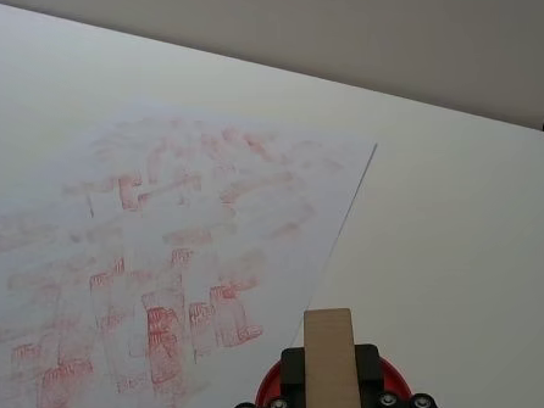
Depth reading at the surface at (x=248, y=172)? Report lengths in inches.
=> 13.1 inches.
Estimate the camera's range to the surface at (x=277, y=126). Report lengths in inches.
=> Somewhere near 15.1 inches.
Distance from camera to the surface at (x=305, y=387): does it exceed 10 inches? (Y/N)
=> N.
